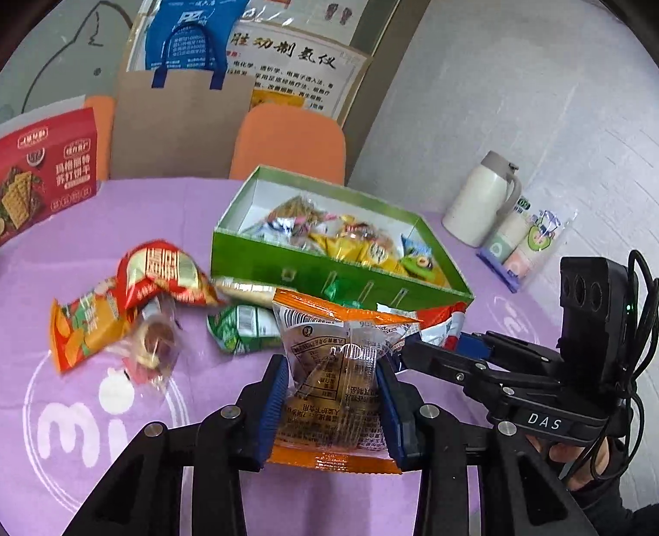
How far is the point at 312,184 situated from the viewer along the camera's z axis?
387 millimetres

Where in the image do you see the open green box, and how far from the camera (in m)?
(337,274), 0.233 m

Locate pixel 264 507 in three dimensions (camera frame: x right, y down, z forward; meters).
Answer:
(-0.041, 0.144, 0.109)

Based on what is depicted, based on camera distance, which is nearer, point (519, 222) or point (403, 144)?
point (519, 222)

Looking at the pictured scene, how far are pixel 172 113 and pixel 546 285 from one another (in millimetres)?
1098

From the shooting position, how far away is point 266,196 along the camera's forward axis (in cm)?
39.3

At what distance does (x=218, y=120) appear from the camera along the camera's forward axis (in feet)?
2.142

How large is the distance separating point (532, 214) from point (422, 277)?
43.8 cm

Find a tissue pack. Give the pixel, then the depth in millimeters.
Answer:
(527, 244), 495 millimeters

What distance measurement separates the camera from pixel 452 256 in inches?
20.77

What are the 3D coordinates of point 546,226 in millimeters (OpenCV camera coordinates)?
(495, -110, 458)

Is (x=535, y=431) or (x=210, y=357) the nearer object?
(x=535, y=431)

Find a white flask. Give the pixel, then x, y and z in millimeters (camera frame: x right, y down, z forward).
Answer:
(479, 205), at (373, -165, 579)

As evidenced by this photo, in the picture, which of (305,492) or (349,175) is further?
(349,175)

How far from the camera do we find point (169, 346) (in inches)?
5.94

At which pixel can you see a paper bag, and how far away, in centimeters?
(172, 123), 58.2 centimeters

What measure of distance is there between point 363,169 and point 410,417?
1.199 m

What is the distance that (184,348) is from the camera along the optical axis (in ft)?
0.595

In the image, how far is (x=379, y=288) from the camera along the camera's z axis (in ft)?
0.807

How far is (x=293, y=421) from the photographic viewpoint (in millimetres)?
100

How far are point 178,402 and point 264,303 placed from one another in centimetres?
9.8

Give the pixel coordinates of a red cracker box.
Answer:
(35, 188)

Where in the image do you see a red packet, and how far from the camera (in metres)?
(164, 270), 0.179 metres
